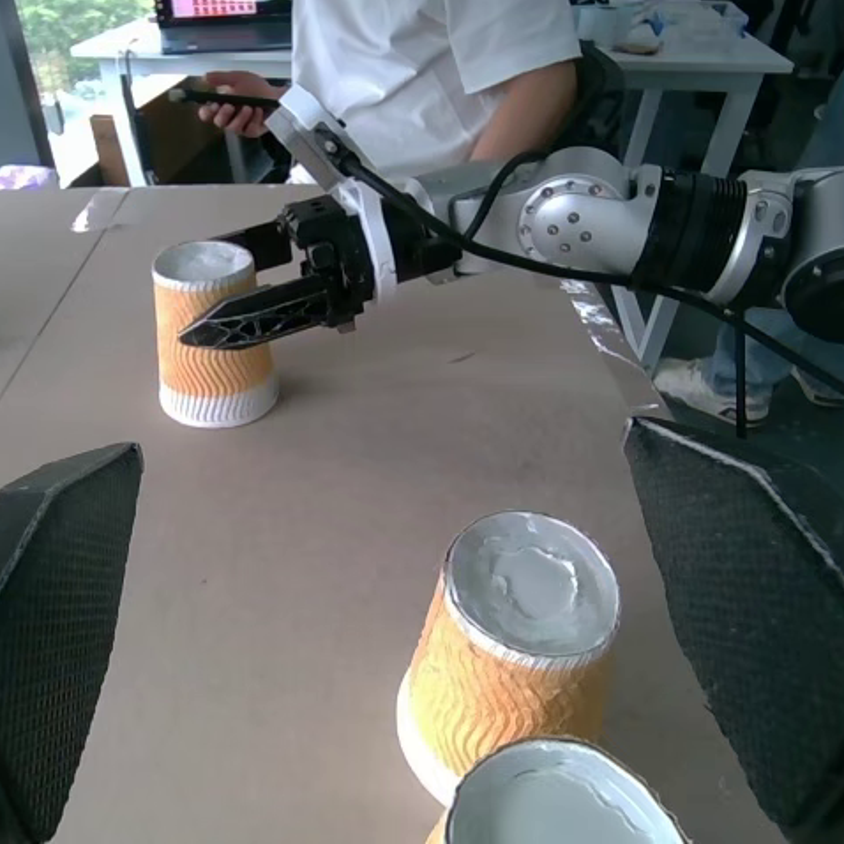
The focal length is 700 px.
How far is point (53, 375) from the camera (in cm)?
42.7
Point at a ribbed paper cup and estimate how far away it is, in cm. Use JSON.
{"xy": [509, 666], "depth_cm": 18.6}
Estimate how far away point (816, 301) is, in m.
0.314
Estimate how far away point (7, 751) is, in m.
0.063
